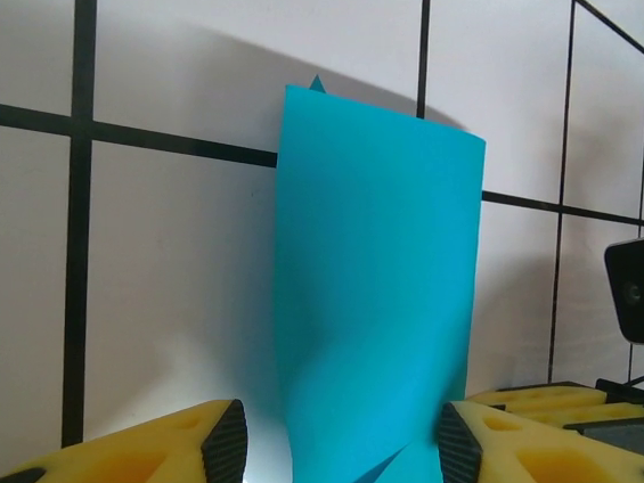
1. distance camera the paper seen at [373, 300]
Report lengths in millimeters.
About 131 mm.
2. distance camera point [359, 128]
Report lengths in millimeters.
About 125 mm.
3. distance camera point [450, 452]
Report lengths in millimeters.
About 85 mm.
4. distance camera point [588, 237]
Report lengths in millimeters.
About 229 mm.
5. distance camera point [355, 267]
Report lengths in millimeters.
About 127 mm.
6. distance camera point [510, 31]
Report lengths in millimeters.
About 181 mm.
